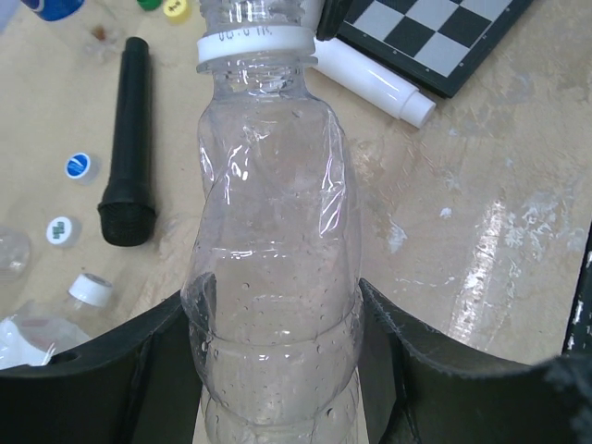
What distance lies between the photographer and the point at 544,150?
0.307m

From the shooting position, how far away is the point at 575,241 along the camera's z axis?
0.927 ft

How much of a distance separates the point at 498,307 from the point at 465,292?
2.6 centimetres

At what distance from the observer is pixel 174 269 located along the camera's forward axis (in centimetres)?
33.6

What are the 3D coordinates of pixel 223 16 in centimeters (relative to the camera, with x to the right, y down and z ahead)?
(-1.8, -4.9, 8.3)

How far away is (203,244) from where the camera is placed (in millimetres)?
89

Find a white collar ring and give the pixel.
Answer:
(254, 42)

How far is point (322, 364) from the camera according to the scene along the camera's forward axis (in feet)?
0.304

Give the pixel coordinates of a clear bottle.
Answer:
(273, 213)

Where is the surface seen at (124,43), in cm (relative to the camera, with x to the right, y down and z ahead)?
(-21.3, -21.8, 42.8)

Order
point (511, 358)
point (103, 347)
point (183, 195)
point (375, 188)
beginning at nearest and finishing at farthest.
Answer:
point (103, 347)
point (511, 358)
point (375, 188)
point (183, 195)

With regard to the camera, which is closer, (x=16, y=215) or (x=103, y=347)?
(x=103, y=347)

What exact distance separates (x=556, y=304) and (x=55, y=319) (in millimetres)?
433

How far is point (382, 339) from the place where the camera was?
89mm

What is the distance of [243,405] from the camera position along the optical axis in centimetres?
9.3

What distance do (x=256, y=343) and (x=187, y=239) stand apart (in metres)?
0.274

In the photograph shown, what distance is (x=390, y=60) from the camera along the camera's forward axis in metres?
0.332

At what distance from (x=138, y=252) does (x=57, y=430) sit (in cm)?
31.8

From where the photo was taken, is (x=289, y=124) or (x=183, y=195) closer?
(x=289, y=124)
